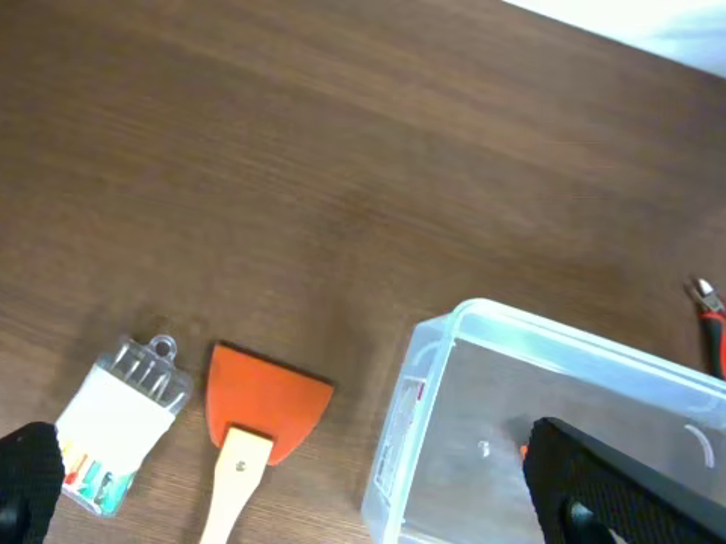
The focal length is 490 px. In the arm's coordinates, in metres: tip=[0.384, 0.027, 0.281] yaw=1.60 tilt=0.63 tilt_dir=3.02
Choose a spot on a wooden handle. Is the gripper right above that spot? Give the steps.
Wooden handle: pixel (244, 455)
Spot straight below the gripper: (254, 378)
Gap right in the image ≈ -0.007 m
Gap up in the image ≈ -0.055 m
Image right, in the arm's axes = (cos(yaw), sin(yaw)) = (cos(1.60), sin(1.60)) = (-0.029, 1.000)
Image up, in the arm's axes = (-sin(yaw), cos(yaw)) = (-1.000, -0.029)
Move = gap right × image right + gap up × image up = -0.007 × (-0.029, 1.000) + (-0.055) × (-1.000, -0.029) = (0.055, -0.005) m
Goal = tip + move = (0.384, 0.027) + (0.055, -0.005) = (0.439, 0.022) m
Distance to move = √(0.055² + (-0.005)²) = 0.055 m
Lined up (within 0.02 m)? 0.055 ≥ 0.02, so no
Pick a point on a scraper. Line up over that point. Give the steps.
Scraper: pixel (268, 401)
Spot straight below the gripper: (254, 378)
Gap right in the image ≈ 0.010 m
Gap up in the image ≈ -0.017 m
Image right, in the arm's axes = (cos(yaw), sin(yaw)) = (cos(1.60), sin(1.60)) = (-0.029, 1.000)
Image up, in the arm's axes = (-sin(yaw), cos(yaw)) = (-1.000, -0.029)
Move = gap right × image right + gap up × image up = 0.010 × (-0.029, 1.000) + (-0.017) × (-1.000, -0.029) = (0.017, 0.010) m
Goal = tip + move = (0.384, 0.027) + (0.017, 0.010) = (0.401, 0.037) m
Distance to move = √(0.017² + 0.010²) = 0.01972 m
Lined up already (within 0.02 m)? 0.01972 < 0.02, so yes
